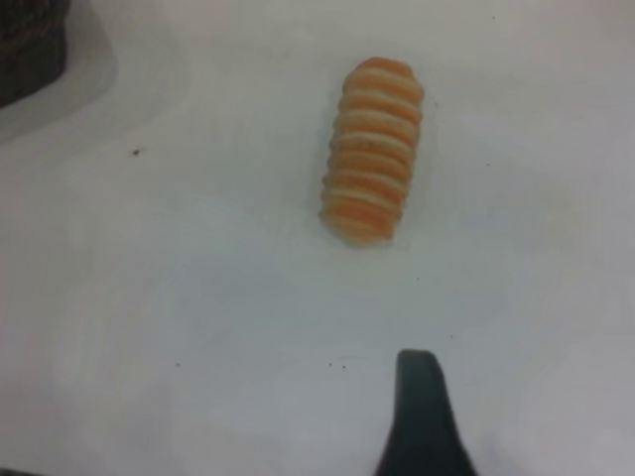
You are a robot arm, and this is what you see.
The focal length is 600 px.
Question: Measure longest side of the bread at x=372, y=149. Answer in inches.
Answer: 5.7 inches.

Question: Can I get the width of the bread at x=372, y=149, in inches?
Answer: 2.4 inches.

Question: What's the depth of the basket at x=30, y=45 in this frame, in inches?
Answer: 17.6 inches.

